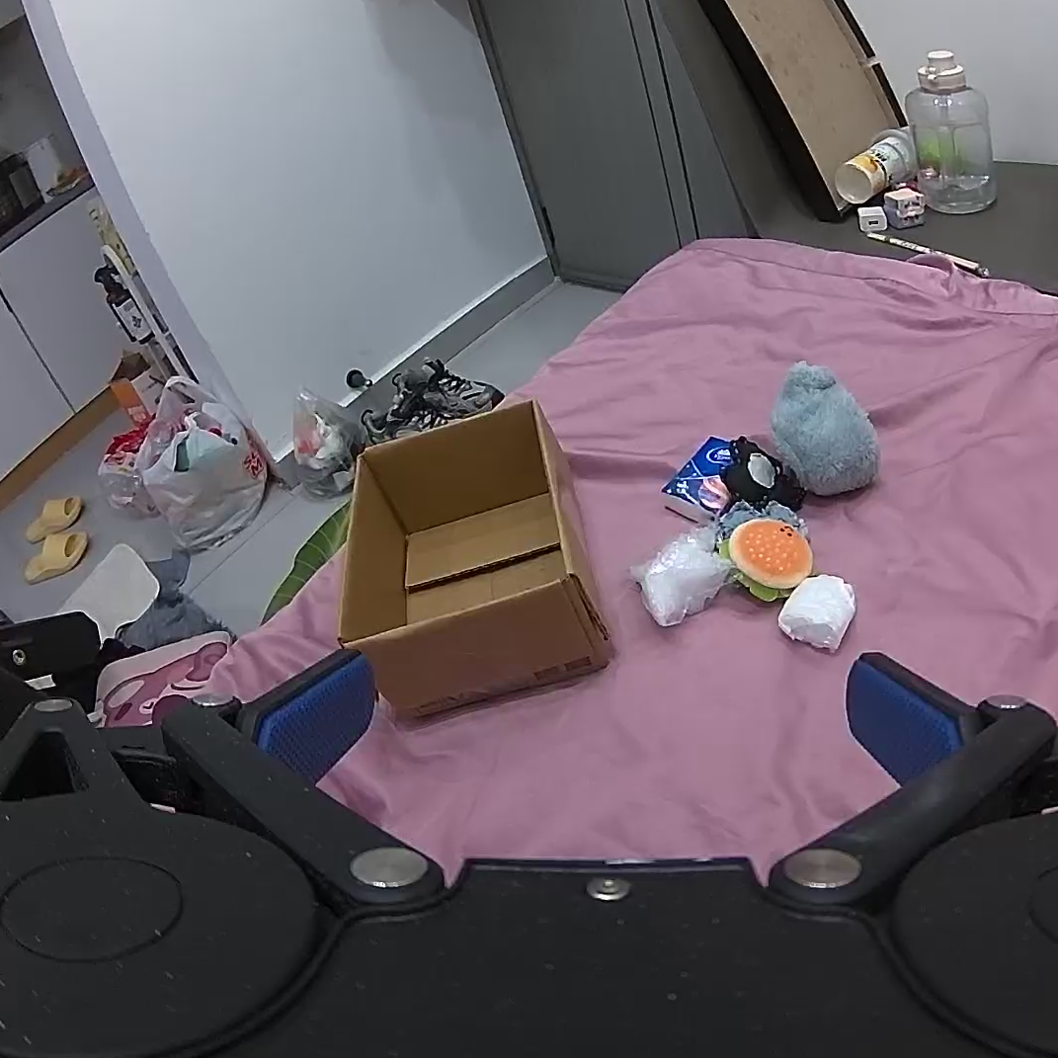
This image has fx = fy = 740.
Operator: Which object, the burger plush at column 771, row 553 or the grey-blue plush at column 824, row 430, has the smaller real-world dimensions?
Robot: the burger plush
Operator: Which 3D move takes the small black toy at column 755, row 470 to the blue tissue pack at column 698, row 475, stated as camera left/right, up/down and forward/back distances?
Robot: left 40 millimeters / down 4 millimeters / forward 26 millimeters
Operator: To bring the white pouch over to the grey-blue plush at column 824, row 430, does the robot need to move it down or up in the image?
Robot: up
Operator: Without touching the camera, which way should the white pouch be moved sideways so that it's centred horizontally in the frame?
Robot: left
